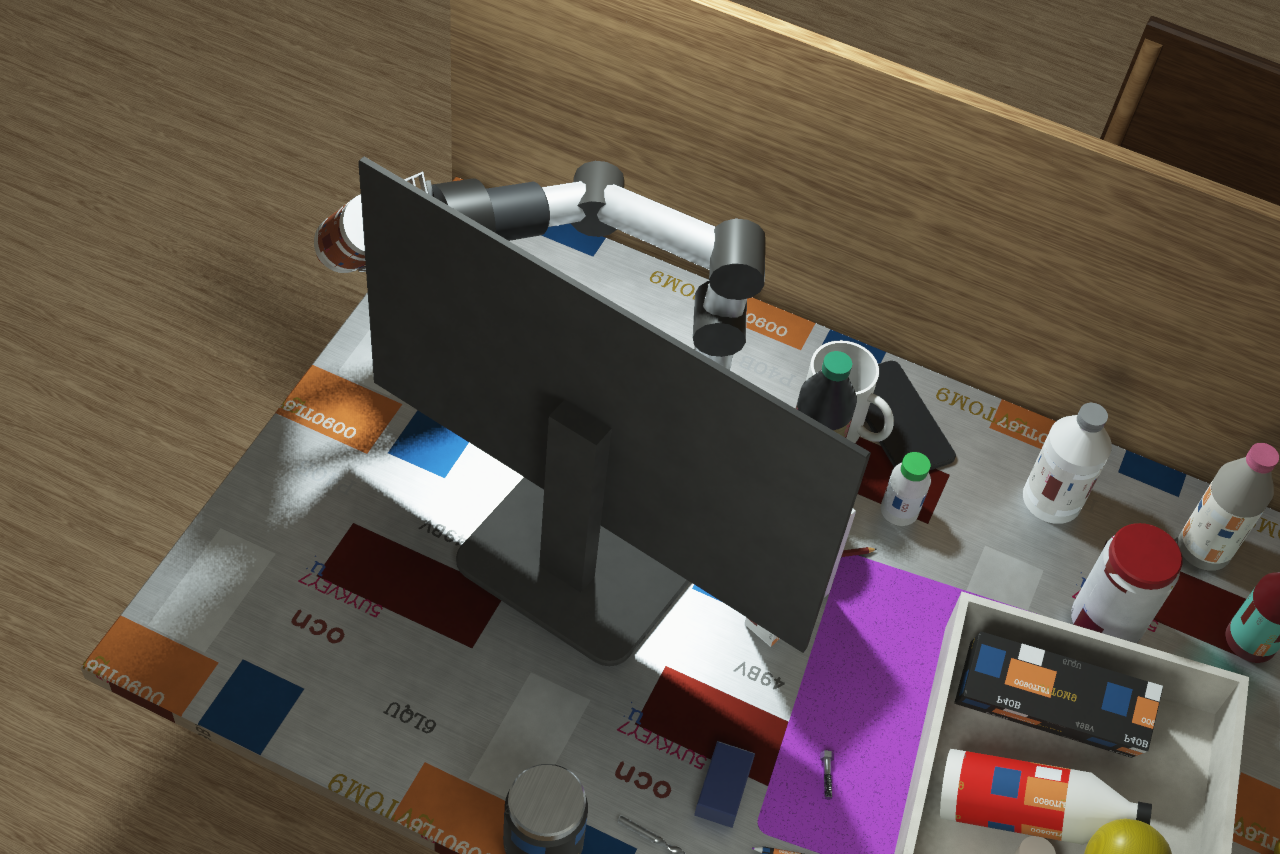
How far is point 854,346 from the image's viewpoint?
76.66 inches

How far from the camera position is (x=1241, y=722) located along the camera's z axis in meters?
1.74

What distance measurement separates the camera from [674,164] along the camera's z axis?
2019 millimetres

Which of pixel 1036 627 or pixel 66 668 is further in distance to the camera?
pixel 66 668

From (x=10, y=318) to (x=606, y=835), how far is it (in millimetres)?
1933

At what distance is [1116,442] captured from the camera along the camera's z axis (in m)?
2.04

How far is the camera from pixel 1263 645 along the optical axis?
6.039 feet

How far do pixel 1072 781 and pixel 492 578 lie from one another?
2.044 ft

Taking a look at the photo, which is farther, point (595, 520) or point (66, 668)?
point (66, 668)

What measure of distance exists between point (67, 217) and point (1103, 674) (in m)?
2.30

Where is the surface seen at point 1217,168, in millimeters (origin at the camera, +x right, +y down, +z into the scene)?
(903, -404, 2724)

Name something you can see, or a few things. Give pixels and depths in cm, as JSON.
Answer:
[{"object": "monitor", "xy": [599, 438], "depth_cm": 163.0}, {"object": "phone", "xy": [907, 420], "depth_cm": 201.4}]

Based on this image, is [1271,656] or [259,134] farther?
[259,134]

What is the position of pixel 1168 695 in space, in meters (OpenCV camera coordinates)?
(0.553, 0.281, 1.823)

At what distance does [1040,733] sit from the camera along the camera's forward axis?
1.79 metres

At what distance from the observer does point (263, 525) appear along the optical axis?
1.87 meters

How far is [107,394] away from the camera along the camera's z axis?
10.109ft

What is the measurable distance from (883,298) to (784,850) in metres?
0.67
